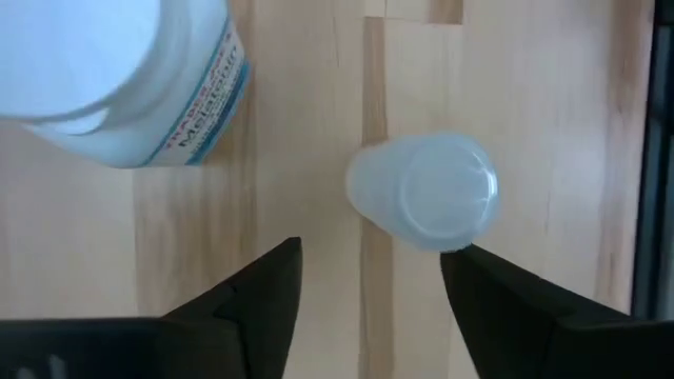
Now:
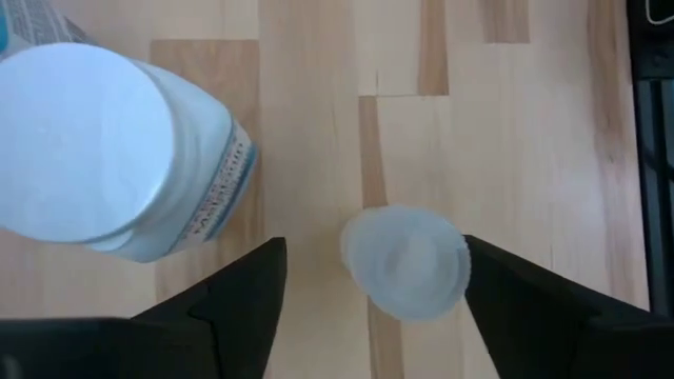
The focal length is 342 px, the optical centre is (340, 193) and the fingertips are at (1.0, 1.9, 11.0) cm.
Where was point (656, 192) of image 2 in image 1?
[658, 149]
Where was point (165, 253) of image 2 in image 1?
[144, 162]
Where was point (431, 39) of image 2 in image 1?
out of view
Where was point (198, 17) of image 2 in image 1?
out of view
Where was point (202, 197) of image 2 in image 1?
[190, 99]
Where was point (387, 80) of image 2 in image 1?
[397, 2]
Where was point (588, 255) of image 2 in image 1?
[584, 223]
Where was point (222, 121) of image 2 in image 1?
[217, 9]
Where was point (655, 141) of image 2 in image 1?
[666, 95]
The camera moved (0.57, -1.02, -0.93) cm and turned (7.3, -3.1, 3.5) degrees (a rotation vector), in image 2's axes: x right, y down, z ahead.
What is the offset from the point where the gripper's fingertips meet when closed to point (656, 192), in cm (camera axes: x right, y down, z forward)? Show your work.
Same point in image 1: (658, 149)
Lens distortion: small
Without the rotation = (658, 149) rotated by (-7.3, 3.1, -3.5) degrees = (688, 171)
Parallax in x = 688 - 656 = 32 px
Pixels from centre = 688 - 340 = 348 px
Depth = (focal length × move right - pixels from centre × move ahead) / parallax = (342 × 0.57 - 348 × (-0.93)) / 32 = (194.94 - (-323.64)) / 32 = 518.58 / 32 = 16.2 cm
Right of the camera ≈ 15.2 cm
Down from the camera ≈ -0.1 cm
From the fingertips = (right, down, depth) - fingertips = (15.2, -0.1, 16.2) - (1.0, 1.9, 11.0) = (14.2, -2.0, 5.2) cm
Would the fingertips close on that exact spot? no
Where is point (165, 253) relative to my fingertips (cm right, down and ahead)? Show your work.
Same point in image 1: (144, 162)
Lens distortion: small
Without the rotation = (144, 162) rotated by (-7.3, 3.1, -3.5) degrees = (168, 217)
Parallax in y = 217 - 253 = -36 px
Pixels from centre = 217 - 193 = 24 px
Depth = (focal length × move down - pixels from centre × move ahead) / parallax = (342 × (-1.02) - 24 × (-0.93)) / (-36) = (-348.84 - (-22.32)) / (-36) = -326.52 / (-36) = 9.1 cm
Right of the camera = (x - centre x) × depth / focal length = (165 - 340) × 9.1 / 342 = -4.7 cm
Down from the camera = (y - centre y) × depth / focal length = (253 - 193) × 9.1 / 342 = 1.6 cm
From the fingertips = (right, down, depth) - fingertips = (-4.7, 1.6, 9.1) - (1.0, 1.9, 11.0) = (-5.7, -0.3, -1.9) cm
Would the fingertips close on that exact spot? no
